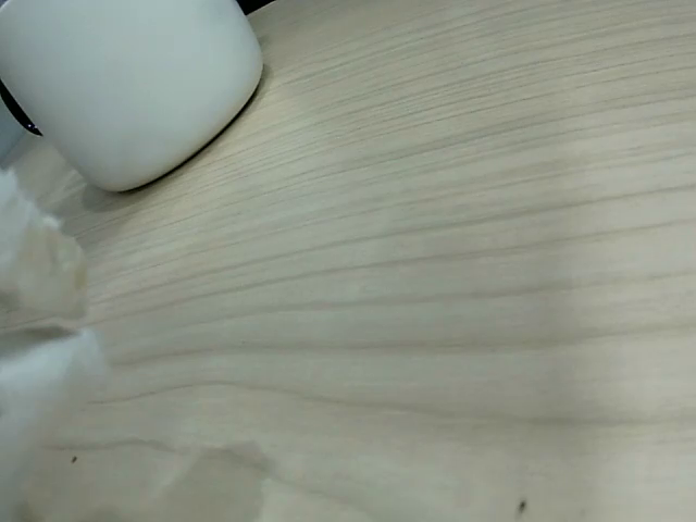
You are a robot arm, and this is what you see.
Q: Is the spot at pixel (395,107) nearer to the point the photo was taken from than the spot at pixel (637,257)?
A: No.
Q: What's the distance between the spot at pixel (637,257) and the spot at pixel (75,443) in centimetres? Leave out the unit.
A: 11
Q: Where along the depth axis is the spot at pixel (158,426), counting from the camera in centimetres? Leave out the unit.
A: 10
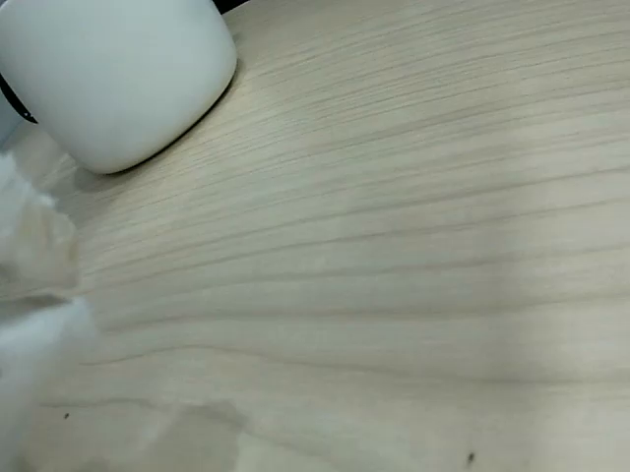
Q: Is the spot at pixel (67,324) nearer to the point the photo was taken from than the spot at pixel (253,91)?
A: Yes.
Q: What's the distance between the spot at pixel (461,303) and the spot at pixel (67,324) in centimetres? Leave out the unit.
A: 10
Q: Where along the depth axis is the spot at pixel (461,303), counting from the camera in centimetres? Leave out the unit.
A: 8
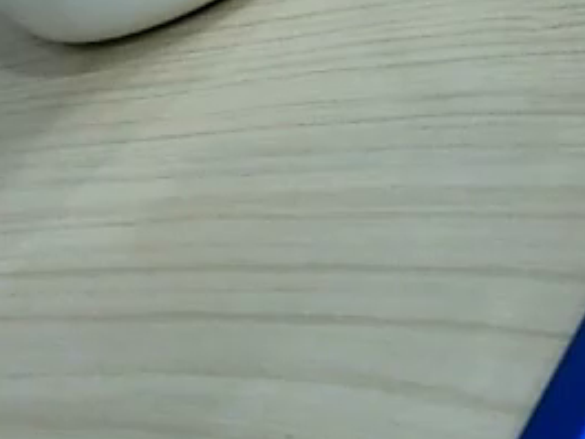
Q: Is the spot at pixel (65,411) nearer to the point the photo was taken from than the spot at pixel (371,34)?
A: Yes.
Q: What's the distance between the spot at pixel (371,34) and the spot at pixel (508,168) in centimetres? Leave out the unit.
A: 4
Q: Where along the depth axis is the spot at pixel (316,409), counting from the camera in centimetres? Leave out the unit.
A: 12
